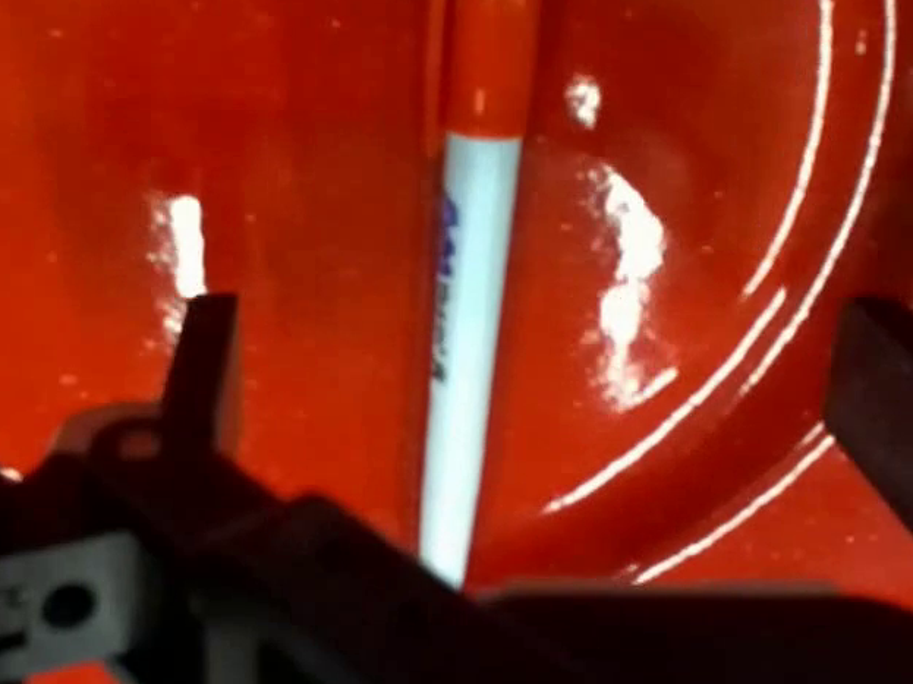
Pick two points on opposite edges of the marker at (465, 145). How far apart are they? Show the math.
Real size ≈ 1.4 cm
Endpoints: (427, 142), (519, 150)
Apparent size = √((519 − 427)² + (150 − 142)²) = 92 px
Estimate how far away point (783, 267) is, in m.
0.172
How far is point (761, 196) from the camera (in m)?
0.167
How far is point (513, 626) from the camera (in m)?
0.080
